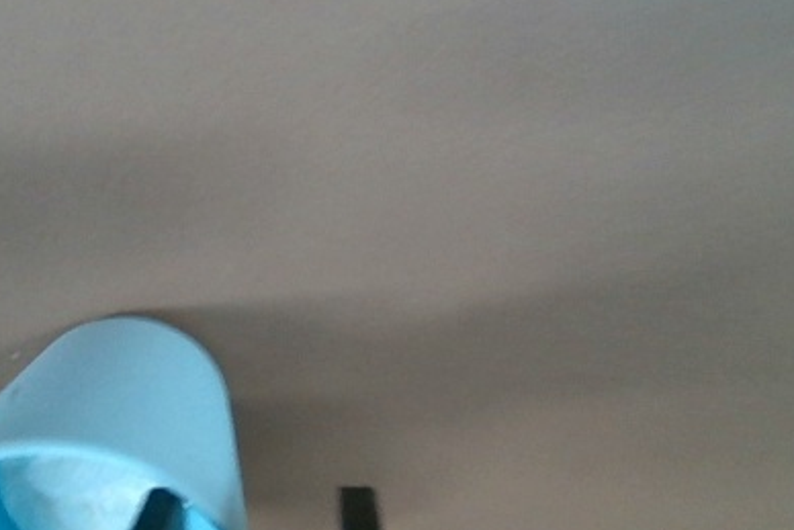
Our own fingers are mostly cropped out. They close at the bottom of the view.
From the fingertips, how would one move along the gripper's axes to arrive at the blue cup?
=> left: 2.9 cm, then up: 2.3 cm, then back: 0.0 cm
